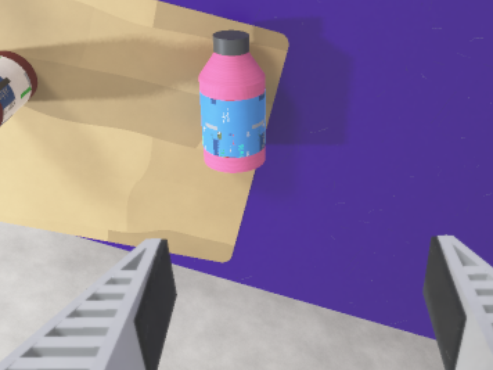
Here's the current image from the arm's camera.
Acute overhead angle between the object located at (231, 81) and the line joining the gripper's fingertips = 88 deg
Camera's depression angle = 59 deg
